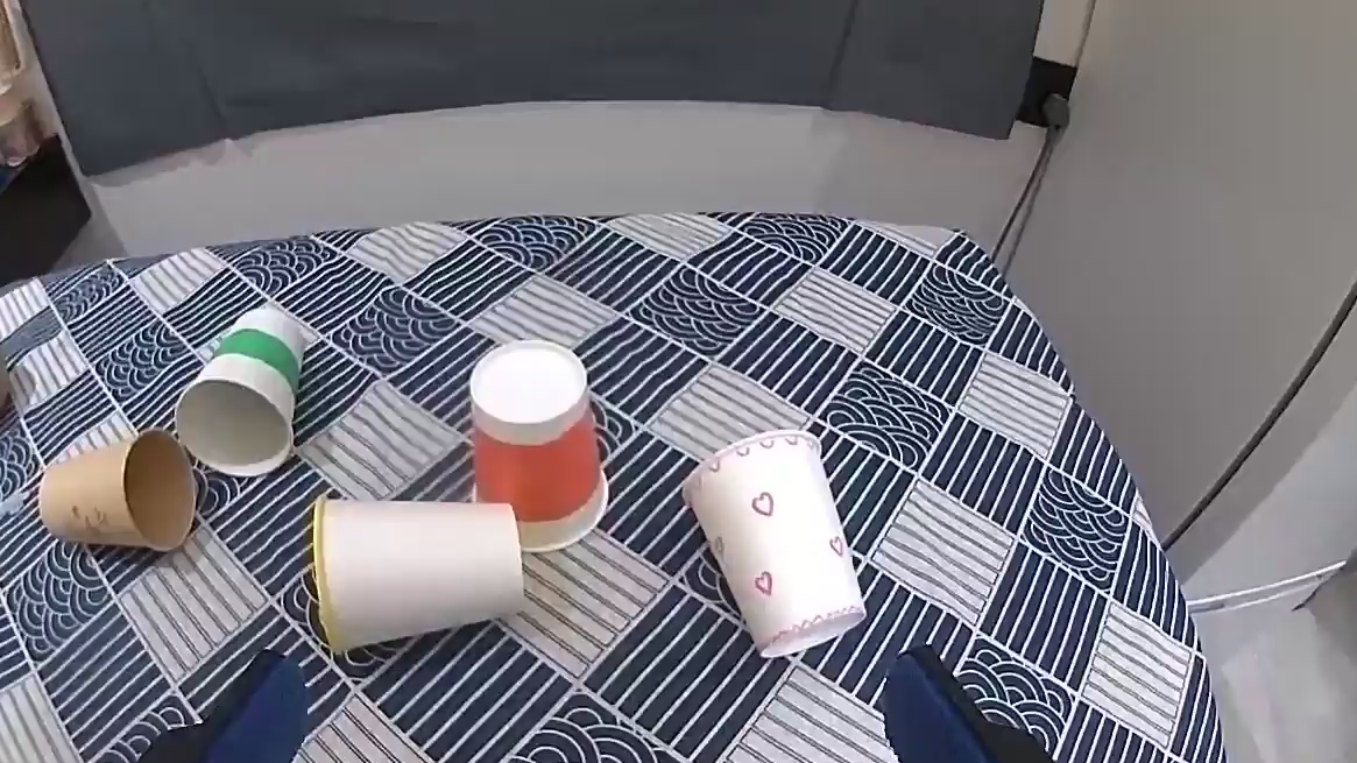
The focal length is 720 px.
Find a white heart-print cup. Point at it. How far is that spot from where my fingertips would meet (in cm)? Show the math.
Where the fingertips would meet: pixel (590, 652), depth ≈ 12.9 cm
White heart-print cup: pixel (764, 508), depth ≈ 30.7 cm
Forward = object depth - fingertip depth = 30.7 - 12.9 = 17.8 cm
Right of the fingertips ≈ 7.8 cm
Down from the fingertips ≈ -1.3 cm
Total distance = sqrt(forward^2 + right^2 + down^2) = sqrt(17.8^2 + 7.8^2 + (-1.3)^2) = 19.5 cm
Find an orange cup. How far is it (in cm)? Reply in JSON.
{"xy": [531, 414], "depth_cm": 30.8}
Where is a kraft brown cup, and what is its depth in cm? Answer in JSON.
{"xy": [131, 493], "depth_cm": 33.7}
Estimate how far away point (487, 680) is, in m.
0.321
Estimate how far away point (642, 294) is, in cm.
49.6
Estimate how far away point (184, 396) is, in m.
0.355
